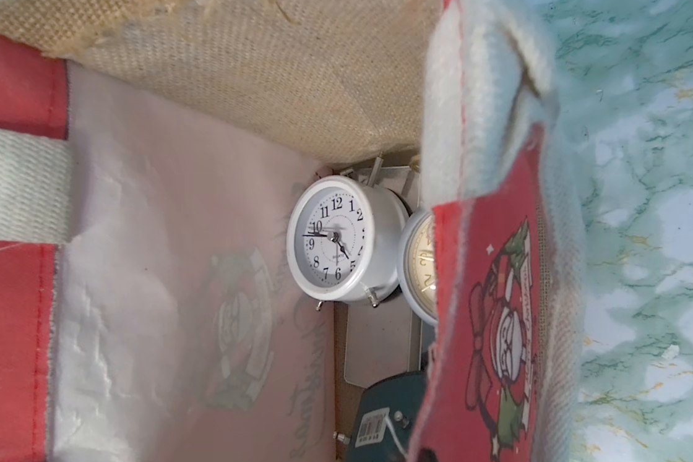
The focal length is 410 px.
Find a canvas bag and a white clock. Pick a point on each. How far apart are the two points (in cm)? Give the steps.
Canvas bag: pixel (138, 407), depth ≈ 20.2 cm
White clock: pixel (344, 219), depth ≈ 28.7 cm
Difference in the image plane ≈ 12.8 cm
Depth difference = 28.7 − 20.2 = 8.5 cm
Distance = √(difference in the image plane² + depth difference²) = √(12.8² + 8.5²) = 15.4 cm
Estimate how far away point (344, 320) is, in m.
0.350
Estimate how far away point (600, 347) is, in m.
0.283
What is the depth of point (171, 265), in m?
0.218
